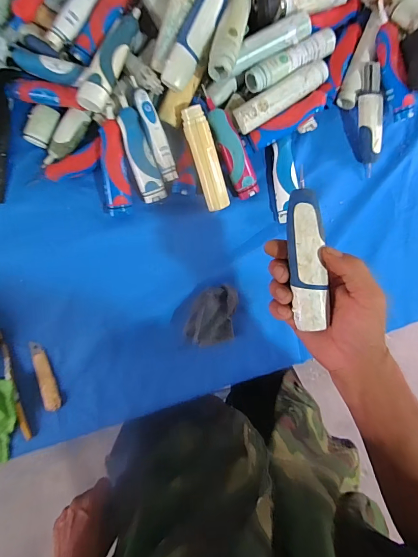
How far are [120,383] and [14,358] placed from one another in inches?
6.53

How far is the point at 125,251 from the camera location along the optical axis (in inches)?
21.60

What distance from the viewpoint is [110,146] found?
494 mm

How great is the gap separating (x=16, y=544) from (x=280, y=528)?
4.472ft

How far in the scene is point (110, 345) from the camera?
1.819 feet

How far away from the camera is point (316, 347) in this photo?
0.369 metres

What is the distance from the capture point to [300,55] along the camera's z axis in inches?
19.50

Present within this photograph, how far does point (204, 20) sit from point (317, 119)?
0.207m

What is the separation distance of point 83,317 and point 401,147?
1.833 feet

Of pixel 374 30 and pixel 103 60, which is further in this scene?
pixel 374 30

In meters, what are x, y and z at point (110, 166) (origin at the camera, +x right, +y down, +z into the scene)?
(-0.140, -0.158, 0.505)

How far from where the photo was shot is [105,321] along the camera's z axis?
552 millimetres

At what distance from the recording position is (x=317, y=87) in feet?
1.662

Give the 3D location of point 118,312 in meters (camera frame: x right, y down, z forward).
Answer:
(-0.142, 0.053, 0.554)

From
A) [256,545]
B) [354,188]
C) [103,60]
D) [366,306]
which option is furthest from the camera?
[354,188]

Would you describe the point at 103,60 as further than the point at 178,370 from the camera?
No

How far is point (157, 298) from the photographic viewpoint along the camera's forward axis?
558mm

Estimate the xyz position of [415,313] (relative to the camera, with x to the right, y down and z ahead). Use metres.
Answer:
(0.330, 0.056, 0.581)

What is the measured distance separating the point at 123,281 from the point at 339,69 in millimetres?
445

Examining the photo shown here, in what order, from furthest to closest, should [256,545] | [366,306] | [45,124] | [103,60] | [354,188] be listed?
1. [354,188]
2. [45,124]
3. [103,60]
4. [366,306]
5. [256,545]

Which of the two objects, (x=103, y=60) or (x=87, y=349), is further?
(x=87, y=349)

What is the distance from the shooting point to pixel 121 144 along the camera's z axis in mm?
497

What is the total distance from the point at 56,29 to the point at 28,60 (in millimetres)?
67
